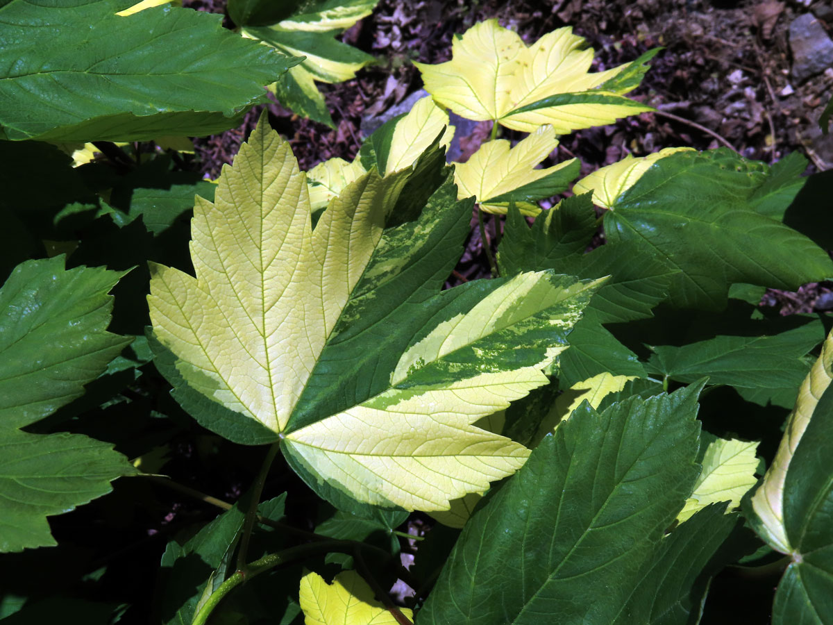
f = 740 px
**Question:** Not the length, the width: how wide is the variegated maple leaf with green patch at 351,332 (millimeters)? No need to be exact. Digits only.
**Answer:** 128

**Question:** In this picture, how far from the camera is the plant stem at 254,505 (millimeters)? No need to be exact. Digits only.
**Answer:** 232

